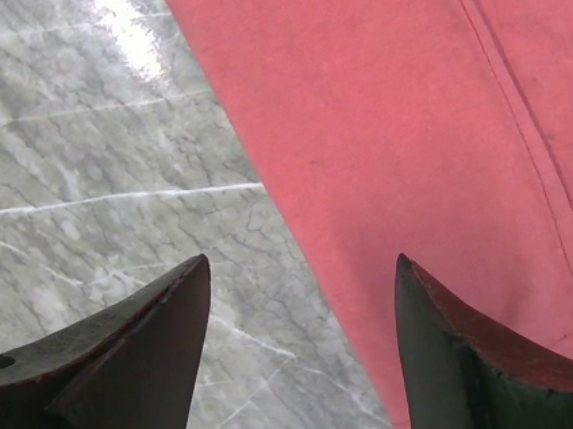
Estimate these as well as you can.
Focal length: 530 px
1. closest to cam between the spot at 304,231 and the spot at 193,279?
the spot at 193,279
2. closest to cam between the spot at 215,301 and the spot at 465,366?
the spot at 465,366
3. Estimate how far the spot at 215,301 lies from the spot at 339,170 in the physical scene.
0.085 m
